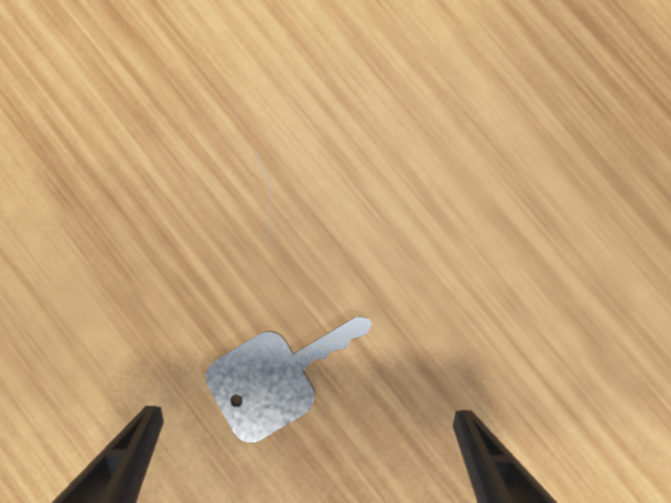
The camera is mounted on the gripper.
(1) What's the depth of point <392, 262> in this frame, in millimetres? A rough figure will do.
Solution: In this image, the depth of point <392, 262> is roughly 147 mm.
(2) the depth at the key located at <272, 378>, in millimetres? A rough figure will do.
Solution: The key located at <272, 378> appears at a camera distance of 142 mm.
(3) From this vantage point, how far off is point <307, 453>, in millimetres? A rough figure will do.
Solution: The camera's distance to point <307, 453> comes out to 144 mm.
